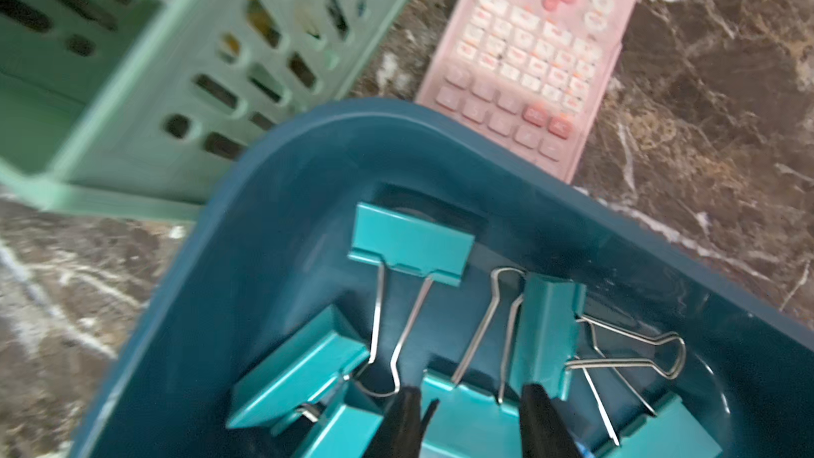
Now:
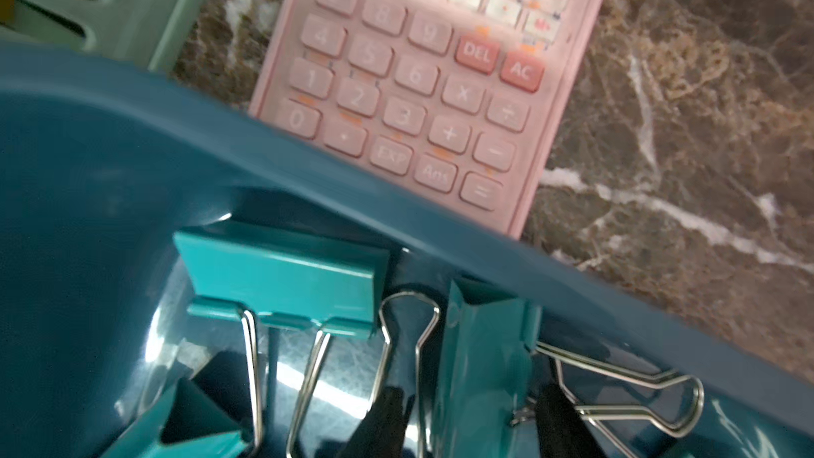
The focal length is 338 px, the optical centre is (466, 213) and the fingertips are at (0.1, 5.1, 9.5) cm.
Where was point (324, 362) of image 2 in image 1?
[424, 301]
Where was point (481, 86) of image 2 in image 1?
[537, 133]
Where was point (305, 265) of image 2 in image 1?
[433, 230]
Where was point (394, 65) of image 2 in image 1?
[488, 117]
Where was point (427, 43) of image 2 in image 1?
[507, 107]
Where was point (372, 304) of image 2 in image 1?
[463, 263]
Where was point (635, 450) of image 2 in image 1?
[642, 393]
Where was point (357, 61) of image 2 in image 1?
[467, 114]
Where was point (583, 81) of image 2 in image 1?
[591, 136]
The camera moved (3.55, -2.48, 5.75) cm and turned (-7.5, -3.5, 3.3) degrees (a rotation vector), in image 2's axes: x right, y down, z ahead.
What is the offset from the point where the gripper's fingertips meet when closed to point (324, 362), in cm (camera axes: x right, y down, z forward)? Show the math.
Match in image 1: (424, 301)
Lens distortion: small
Without the rotation = (424, 301) rotated by (7.5, 3.5, -3.3) degrees = (449, 256)
Parallax in x = 449 - 324 = 125 px
Pixels from centre = 449 - 466 = -17 px
Depth = (focal length * move right - pixels from centre * move ahead) / parallax = (338 * 3.55 - (-17) * 5.75) / 125 = (1199.9 - (-97.75)) / 125 = 1297.65 / 125 = 10.4 cm
Right of the camera ≈ -4.4 cm
Down from the camera ≈ 4.3 cm
Offset = (right, down, depth) - fingertips = (-4.4, 4.3, 10.4) - (0.1, 5.1, 9.5) = (-4.5, -0.8, 0.9) cm
Between the fingers? maybe
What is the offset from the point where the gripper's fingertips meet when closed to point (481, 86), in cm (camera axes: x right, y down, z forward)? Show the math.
Match in image 1: (537, 133)
Lens distortion: small
Without the rotation = (537, 133) rotated by (7.5, 3.5, -3.3) degrees = (556, 78)
Parallax in x = 556 - 481 = 75 px
Pixels from centre = 556 - 466 = 90 px
Depth = (focal length * move right - pixels from centre * move ahead) / parallax = (338 * 3.55 - 90 * 5.75) / 75 = (1199.9 - 517.5) / 75 = 682.4 / 75 = 9.1 cm
Right of the camera ≈ 0.4 cm
Down from the camera ≈ -3.2 cm
Offset = (right, down, depth) - fingertips = (0.4, -3.2, 9.1) - (0.1, 5.1, 9.5) = (0.3, -8.3, -0.4) cm
Between the fingers? no
